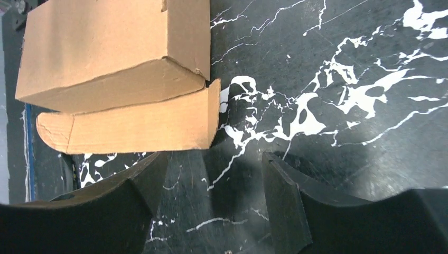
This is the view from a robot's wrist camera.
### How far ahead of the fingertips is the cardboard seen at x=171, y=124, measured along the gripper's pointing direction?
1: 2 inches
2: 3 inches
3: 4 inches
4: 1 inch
1: 2 inches

